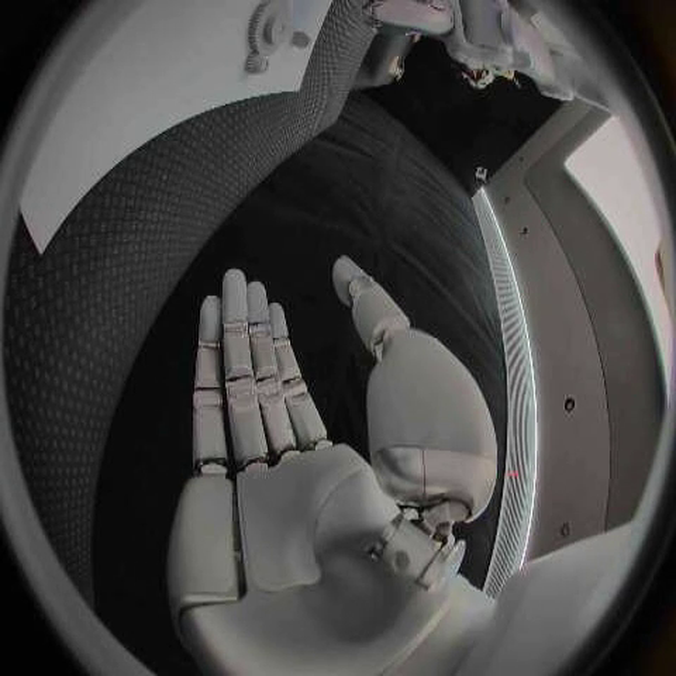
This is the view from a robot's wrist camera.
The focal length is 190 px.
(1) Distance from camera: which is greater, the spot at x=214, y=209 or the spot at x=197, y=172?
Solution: spot at x=214, y=209
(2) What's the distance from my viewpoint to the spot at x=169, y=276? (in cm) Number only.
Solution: 18.8
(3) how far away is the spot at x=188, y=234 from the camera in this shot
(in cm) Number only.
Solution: 19.2
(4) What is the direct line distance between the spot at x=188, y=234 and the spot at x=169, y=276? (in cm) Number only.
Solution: 5.0
